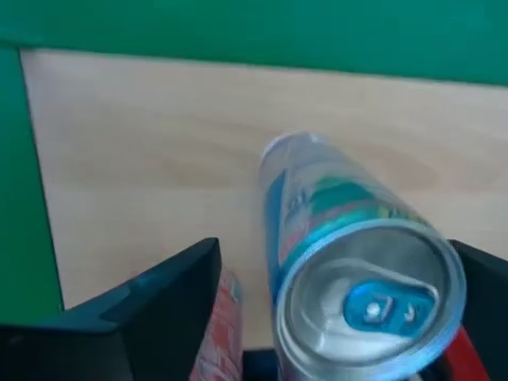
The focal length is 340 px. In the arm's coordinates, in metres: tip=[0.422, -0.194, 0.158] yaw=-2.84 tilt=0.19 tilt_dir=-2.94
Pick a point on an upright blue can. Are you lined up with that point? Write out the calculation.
Upright blue can: at (356, 269)
Going straight down, the gripper lands at: (332, 253)
Error right in the picture ≈ -0.001 m
Error up in the picture ≈ 0.010 m, after correcting for the viewing angle (in raw pixels, the point is below the landing spot)
Picture right, in the arm's axes = (cos(yaw), sin(yaw)) = (cos(-2.84), sin(-2.84)) = (-0.955, -0.297)
Picture up, in the arm's axes = (-sin(yaw), cos(yaw)) = (0.297, -0.955)
Move = error right * picture right + error up * picture up = -0.001 * (-0.955, -0.297) + 0.010 * (0.297, -0.955) = (0.004, -0.009) m
Target = tip + move = (0.422, -0.194) + (0.004, -0.009) = (0.426, -0.203) m
Distance to move = sqrt(0.004^2 + (-0.009)^2) = 0.010 m
Lined up (within 0.02 m)? 0.010 < 0.02, so yes
